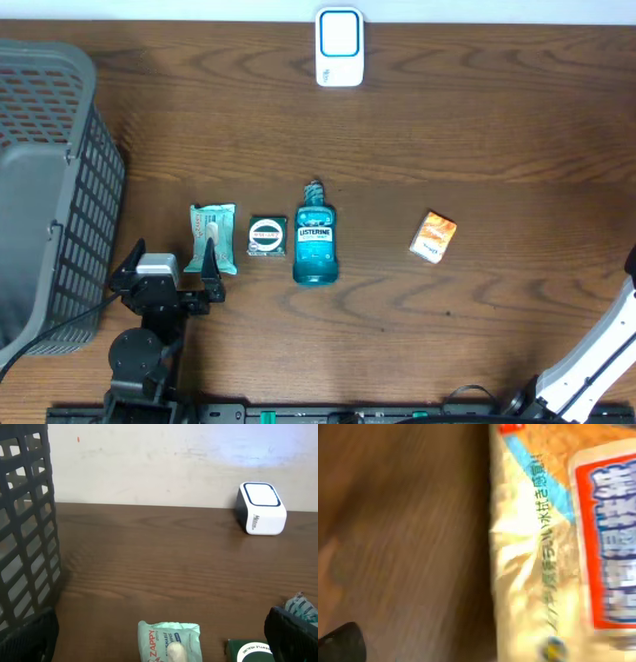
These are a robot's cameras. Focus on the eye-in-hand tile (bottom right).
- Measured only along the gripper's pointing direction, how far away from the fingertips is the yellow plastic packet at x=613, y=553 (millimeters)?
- 60 millimeters.
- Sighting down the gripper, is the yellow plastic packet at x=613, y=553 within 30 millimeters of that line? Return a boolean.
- False
